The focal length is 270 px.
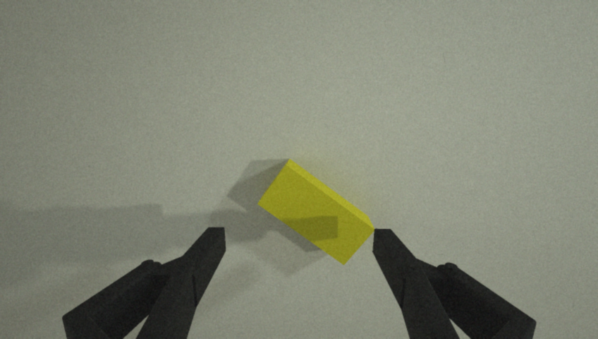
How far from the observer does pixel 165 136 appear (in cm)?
19.3

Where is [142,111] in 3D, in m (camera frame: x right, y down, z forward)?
(-0.111, -0.041, 0.190)

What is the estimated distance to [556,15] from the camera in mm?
164

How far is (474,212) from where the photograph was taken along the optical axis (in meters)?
0.192

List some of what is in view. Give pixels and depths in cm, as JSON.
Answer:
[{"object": "block", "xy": [316, 212], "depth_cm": 17.3}]

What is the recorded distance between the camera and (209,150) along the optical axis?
7.60 inches

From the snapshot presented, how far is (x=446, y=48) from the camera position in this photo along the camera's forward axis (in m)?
0.171

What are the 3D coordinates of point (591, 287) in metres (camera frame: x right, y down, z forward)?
(0.218, 0.088, 0.199)

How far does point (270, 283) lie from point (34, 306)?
8.18 inches

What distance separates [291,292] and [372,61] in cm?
18.1

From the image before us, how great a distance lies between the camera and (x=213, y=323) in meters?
0.224

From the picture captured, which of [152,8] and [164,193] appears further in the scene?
[164,193]

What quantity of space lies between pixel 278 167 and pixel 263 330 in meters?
0.140

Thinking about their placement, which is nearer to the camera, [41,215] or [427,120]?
[427,120]

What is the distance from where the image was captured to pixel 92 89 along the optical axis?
0.188 m

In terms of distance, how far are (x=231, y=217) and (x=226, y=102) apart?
0.278 feet

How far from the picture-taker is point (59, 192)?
0.206m

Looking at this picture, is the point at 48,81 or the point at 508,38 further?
the point at 48,81
